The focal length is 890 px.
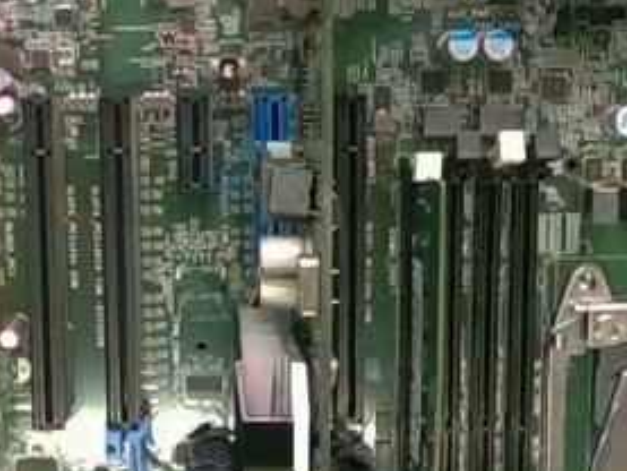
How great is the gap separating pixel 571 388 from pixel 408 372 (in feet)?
0.15

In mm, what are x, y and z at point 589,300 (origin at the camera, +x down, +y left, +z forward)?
(18, -76, 257)

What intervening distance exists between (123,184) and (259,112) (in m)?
0.04

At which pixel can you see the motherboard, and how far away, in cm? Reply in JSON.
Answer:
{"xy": [186, 39], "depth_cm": 23.5}

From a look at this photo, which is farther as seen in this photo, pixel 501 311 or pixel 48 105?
pixel 501 311

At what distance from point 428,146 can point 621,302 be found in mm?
70

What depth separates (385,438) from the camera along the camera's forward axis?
0.26 meters

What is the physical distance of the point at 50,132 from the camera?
0.756 feet

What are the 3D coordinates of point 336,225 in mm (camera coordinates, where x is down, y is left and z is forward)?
(-3, -6, 245)

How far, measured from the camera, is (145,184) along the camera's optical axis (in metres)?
0.24

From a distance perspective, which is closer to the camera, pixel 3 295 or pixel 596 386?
pixel 3 295

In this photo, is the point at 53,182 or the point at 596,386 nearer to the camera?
the point at 53,182

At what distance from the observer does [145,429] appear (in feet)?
0.81

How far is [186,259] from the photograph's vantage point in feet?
0.80

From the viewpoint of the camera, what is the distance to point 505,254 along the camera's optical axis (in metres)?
0.25

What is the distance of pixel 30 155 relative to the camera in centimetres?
23.0

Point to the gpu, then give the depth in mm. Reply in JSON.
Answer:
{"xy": [277, 401], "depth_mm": 134}

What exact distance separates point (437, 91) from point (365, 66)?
0.82 inches

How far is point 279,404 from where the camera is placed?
0.438ft
